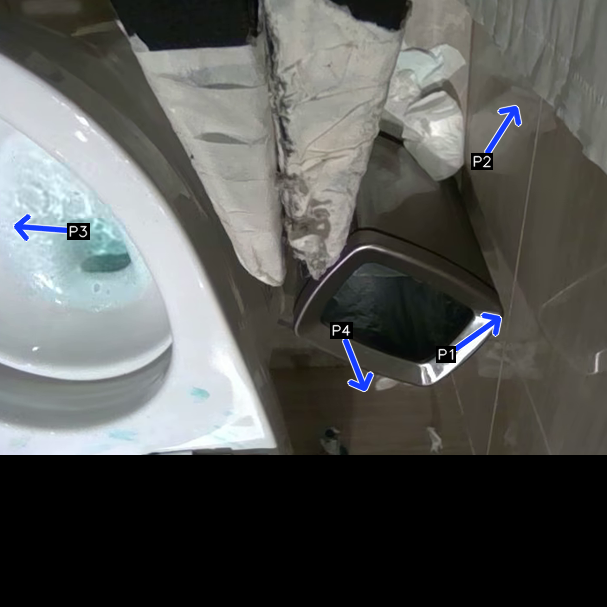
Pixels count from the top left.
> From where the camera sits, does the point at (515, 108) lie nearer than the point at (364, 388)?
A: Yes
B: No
A
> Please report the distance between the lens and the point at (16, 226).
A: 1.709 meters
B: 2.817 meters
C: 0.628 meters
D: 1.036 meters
C
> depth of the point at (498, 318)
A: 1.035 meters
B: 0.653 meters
B
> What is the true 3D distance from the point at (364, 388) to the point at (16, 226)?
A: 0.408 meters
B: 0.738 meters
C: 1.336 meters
B
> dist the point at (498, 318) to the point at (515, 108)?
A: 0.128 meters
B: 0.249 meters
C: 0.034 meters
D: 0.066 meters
B
